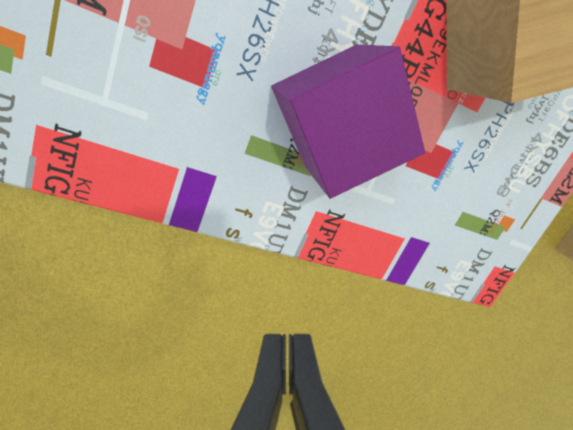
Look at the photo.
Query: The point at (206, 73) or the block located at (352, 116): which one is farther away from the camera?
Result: the point at (206, 73)
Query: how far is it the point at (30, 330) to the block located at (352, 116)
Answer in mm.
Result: 1315 mm
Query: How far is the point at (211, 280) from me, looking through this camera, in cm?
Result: 118.0 cm
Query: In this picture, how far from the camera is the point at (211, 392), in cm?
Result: 139.0 cm
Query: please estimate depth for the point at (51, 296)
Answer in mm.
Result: 1095 mm
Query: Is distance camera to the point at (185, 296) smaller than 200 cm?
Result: yep
